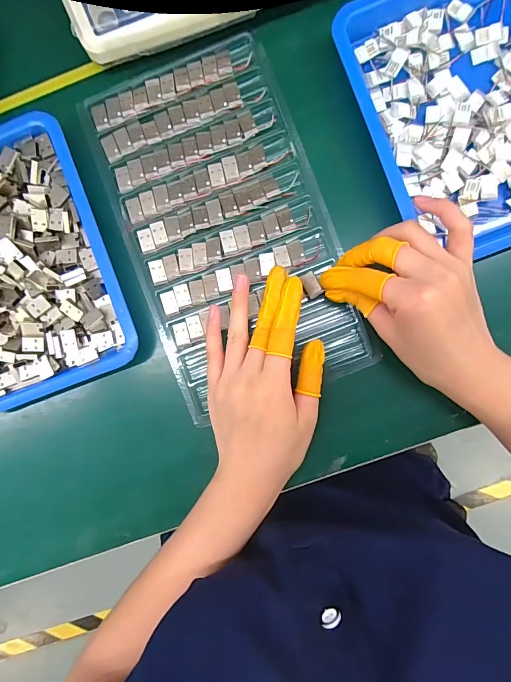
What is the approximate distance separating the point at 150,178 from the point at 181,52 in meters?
0.106

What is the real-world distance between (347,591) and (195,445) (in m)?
0.166

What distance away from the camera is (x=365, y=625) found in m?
0.183

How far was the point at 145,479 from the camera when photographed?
13.08 inches

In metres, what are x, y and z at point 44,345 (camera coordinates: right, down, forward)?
(-0.173, 0.003, 0.315)

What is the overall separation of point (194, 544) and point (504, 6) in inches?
18.82

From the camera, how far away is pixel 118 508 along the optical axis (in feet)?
1.089

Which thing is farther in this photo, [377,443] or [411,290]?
[377,443]

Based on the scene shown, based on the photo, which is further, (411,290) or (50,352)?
(50,352)

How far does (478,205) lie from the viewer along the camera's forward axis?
31.1 cm

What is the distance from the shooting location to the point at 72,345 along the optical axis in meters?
0.317

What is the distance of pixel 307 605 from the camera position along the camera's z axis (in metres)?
0.201

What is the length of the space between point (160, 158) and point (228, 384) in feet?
0.648

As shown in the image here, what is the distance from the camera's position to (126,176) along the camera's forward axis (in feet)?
1.055

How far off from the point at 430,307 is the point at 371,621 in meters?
0.171

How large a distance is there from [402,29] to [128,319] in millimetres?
317

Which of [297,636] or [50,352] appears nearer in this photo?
[297,636]

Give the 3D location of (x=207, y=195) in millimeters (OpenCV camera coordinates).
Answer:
(-40, -121, 318)

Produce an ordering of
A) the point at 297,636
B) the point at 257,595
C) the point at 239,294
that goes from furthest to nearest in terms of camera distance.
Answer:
the point at 239,294
the point at 257,595
the point at 297,636

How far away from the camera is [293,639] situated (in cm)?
18.6

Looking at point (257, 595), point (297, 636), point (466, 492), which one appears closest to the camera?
point (297, 636)

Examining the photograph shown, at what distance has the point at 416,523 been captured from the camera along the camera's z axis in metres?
0.257

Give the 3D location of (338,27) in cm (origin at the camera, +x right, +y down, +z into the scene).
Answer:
(6.4, -23.9, 29.2)
